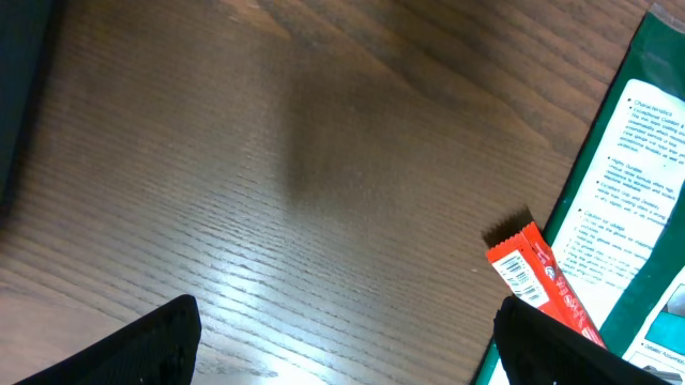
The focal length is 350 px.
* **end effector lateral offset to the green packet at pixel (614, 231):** 15.3 cm to the right.
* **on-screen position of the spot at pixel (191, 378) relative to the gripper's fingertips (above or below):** Below.
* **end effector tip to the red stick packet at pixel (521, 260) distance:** 13.7 cm.
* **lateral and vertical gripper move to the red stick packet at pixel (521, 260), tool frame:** 9.8 cm to the right, 4.5 cm down.
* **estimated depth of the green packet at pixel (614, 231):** 19.5 cm.
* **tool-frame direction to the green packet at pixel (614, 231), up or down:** Down.
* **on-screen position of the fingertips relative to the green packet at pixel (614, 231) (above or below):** Below.
